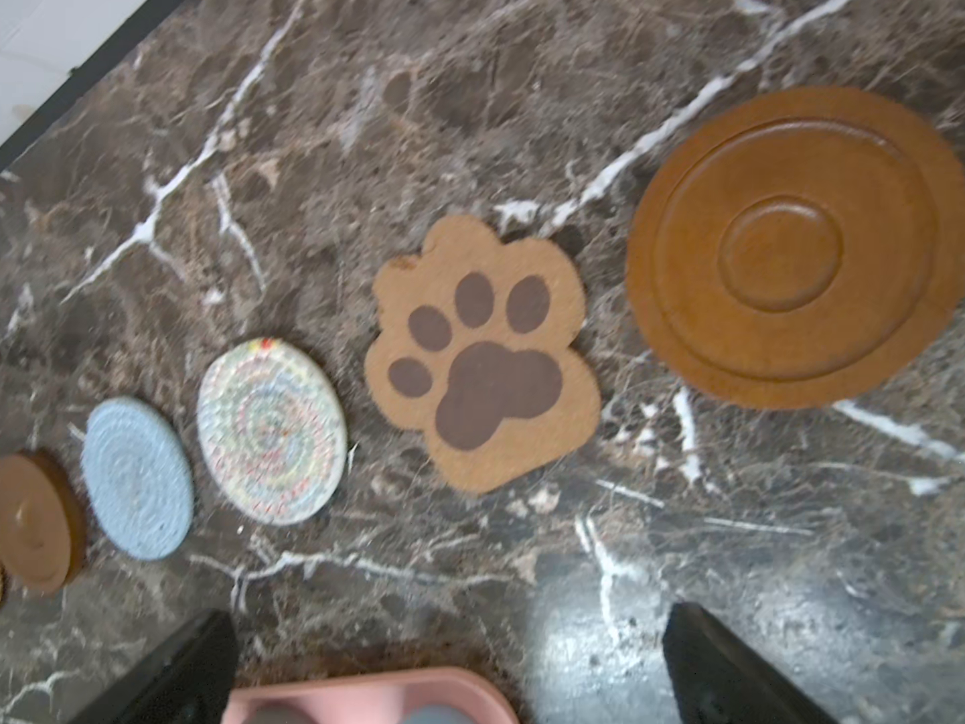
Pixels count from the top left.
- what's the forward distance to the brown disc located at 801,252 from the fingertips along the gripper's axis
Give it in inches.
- 4.2 inches ahead.
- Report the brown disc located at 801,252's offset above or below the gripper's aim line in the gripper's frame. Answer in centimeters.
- Shift 5.0 centimeters up.
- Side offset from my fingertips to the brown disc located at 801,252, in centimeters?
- Estimate: 13.3 centimeters right.
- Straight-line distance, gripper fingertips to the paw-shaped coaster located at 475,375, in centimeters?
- About 13.5 centimeters straight-line.
